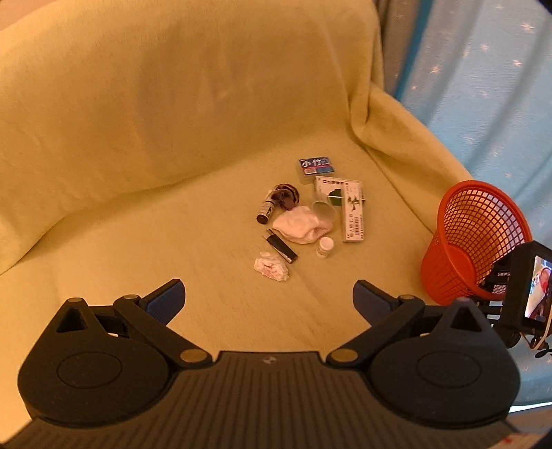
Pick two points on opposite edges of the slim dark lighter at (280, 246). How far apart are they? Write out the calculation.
Actual span ≈ 7.6 cm
Edges: (266, 232), (294, 260)
Span in pixels = √((294 - 266)² + (260 - 232)²) = 40 px
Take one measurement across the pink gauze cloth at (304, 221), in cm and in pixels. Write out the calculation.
Actual span ≈ 7.1 cm
Edges: (291, 241), (312, 211)
Span in pixels = √((312 - 291)² + (241 - 211)²) = 37 px
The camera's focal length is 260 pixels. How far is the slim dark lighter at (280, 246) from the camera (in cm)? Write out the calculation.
Distance = focal length · actual span / span in pixels = 260 · 7.6 / 40 = 49.4 cm
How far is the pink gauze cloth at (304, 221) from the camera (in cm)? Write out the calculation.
Distance = focal length · actual span / span in pixels = 260 · 7.1 / 37 = 49.9 cm
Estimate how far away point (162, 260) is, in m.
0.444
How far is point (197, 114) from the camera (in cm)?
40.7
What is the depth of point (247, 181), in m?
0.550
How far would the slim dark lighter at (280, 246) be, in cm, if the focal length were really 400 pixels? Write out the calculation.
Distance = focal length · actual span / span in pixels = 400 · 7.6 / 40 = 76.0 cm
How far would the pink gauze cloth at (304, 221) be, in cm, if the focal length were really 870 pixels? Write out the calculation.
Distance = focal length · actual span / span in pixels = 870 · 7.1 / 37 = 166.9 cm
